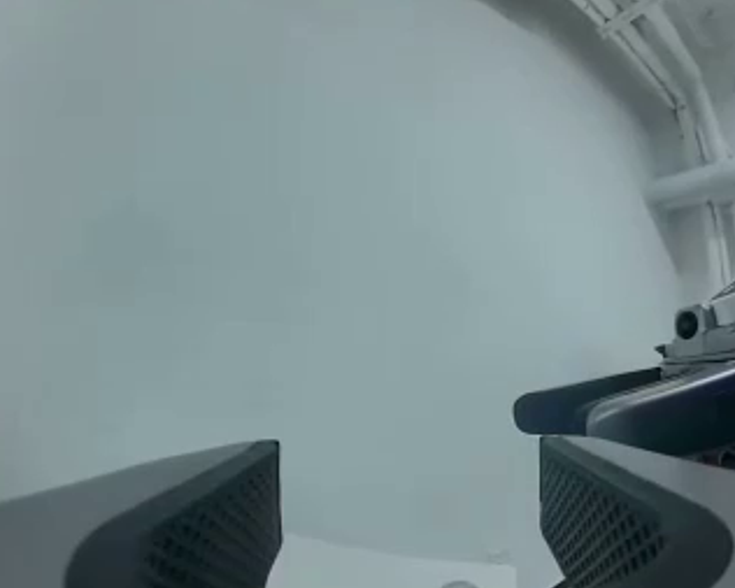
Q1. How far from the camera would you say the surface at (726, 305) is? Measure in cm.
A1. Approximately 13.7cm.

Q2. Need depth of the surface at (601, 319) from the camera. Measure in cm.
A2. The camera is 131.8cm from the surface at (601, 319).

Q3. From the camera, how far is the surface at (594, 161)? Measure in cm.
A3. The depth is 141.6cm.

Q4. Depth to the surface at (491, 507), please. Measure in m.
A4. It's 1.013m away.

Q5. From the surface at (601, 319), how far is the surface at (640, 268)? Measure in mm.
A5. roughly 538mm

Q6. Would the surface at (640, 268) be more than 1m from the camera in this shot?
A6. Yes

